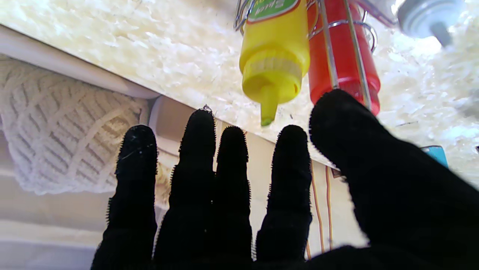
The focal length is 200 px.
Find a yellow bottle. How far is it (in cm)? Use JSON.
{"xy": [275, 50], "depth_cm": 12.2}
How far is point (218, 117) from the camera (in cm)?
44.3
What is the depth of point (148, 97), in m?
0.370
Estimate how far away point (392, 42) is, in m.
0.237
